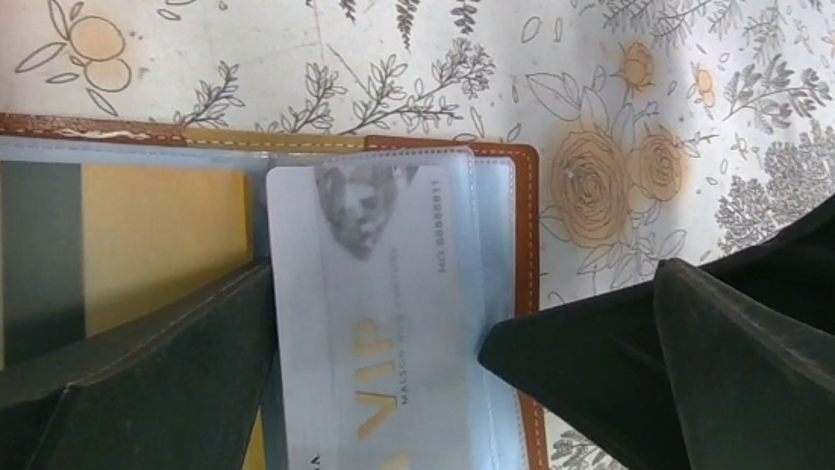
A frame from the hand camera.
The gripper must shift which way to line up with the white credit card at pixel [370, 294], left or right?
left
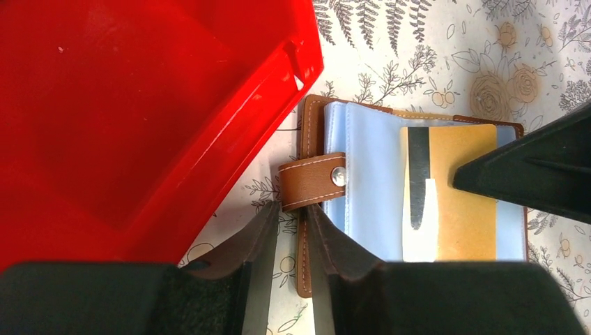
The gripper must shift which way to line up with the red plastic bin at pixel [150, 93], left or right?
left
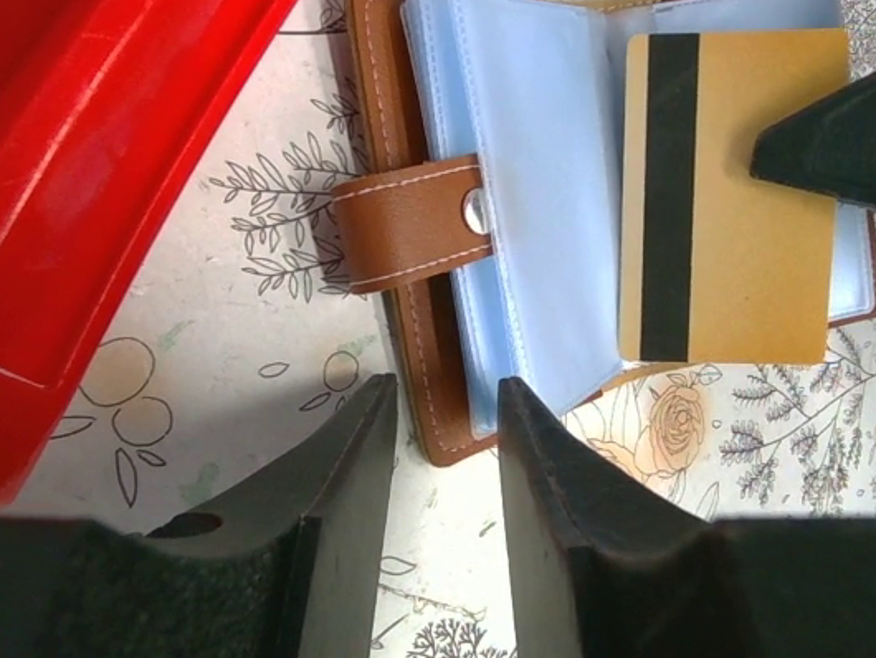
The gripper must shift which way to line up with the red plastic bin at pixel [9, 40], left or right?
left
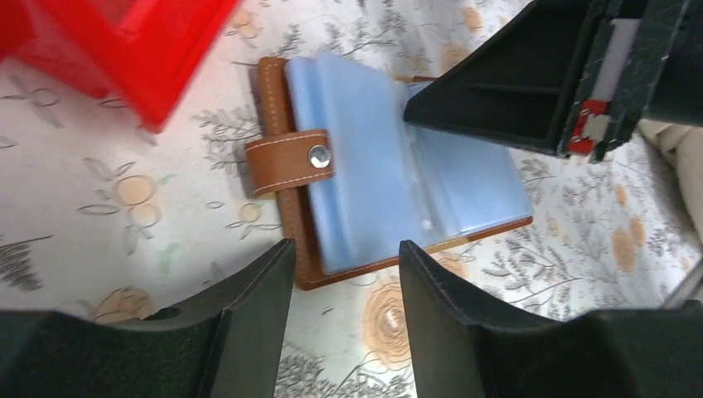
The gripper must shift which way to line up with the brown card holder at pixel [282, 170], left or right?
left
